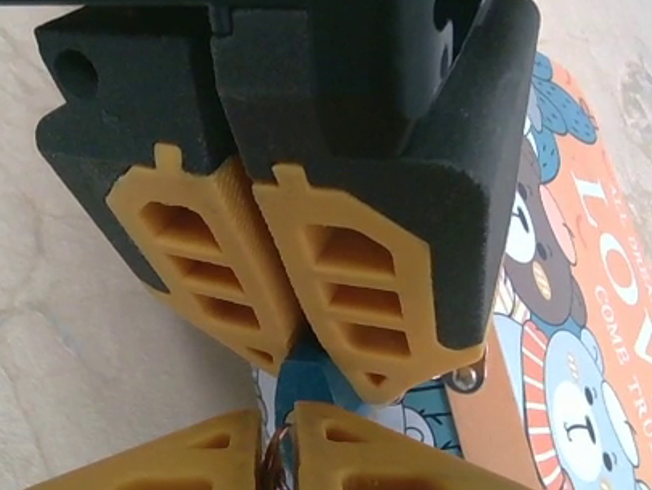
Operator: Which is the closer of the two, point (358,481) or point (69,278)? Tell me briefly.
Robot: Point (358,481), it seems.
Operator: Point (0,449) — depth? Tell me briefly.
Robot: 0.158 m or so.
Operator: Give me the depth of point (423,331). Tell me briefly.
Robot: Maybe 0.085 m.
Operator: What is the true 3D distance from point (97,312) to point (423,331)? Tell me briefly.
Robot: Approximately 0.126 m.
